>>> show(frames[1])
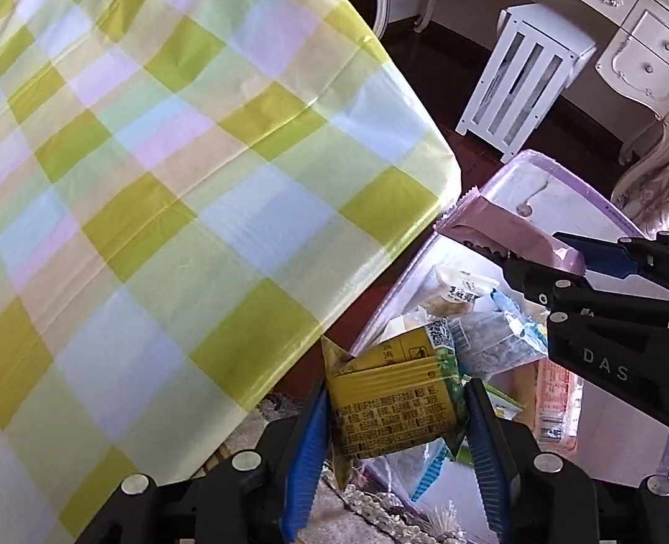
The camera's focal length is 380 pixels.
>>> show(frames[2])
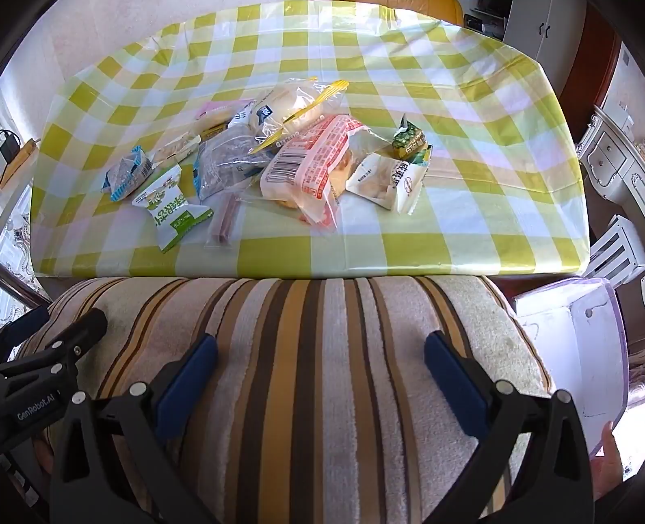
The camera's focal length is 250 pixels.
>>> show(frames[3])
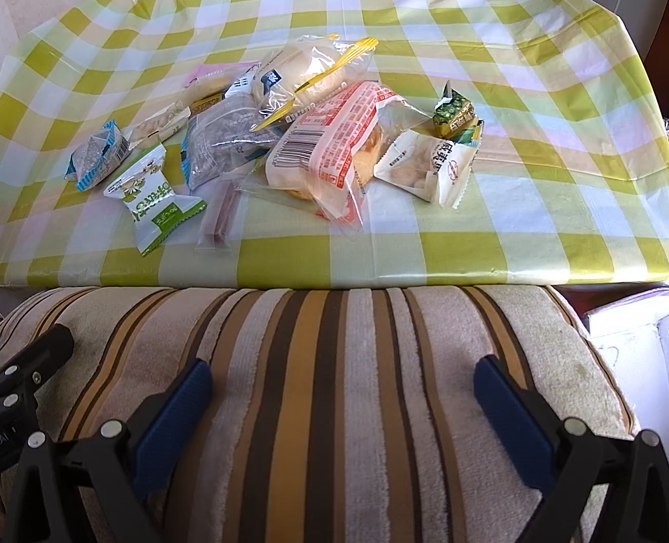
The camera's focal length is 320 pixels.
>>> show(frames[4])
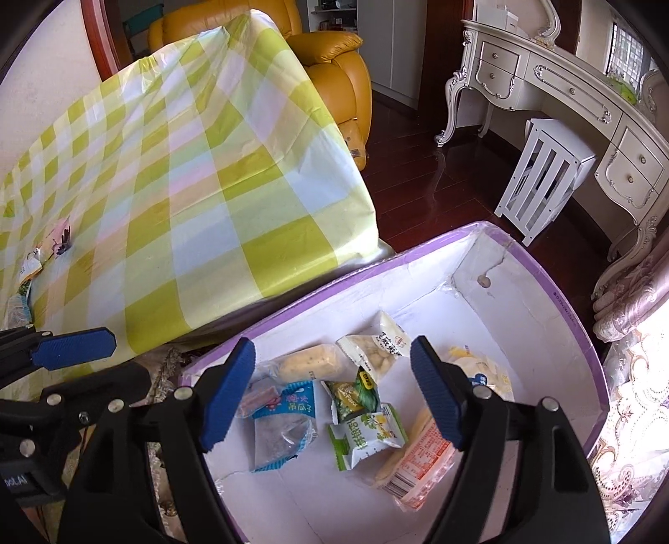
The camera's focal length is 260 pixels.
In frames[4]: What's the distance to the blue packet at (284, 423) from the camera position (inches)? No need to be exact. ~8 inches
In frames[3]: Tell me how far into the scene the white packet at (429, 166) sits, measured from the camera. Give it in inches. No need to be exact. ~8 inches
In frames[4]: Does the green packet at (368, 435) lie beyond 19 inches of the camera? nope
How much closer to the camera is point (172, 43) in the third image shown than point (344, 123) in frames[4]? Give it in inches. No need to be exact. 20 inches
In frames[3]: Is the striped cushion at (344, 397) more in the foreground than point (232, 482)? nope
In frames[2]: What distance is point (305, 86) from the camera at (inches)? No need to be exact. ~7 inches
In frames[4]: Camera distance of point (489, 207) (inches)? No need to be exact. ~40 inches
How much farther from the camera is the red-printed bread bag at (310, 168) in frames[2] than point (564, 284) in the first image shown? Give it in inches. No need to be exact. 1 inch
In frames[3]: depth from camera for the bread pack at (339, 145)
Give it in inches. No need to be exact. ~6 inches
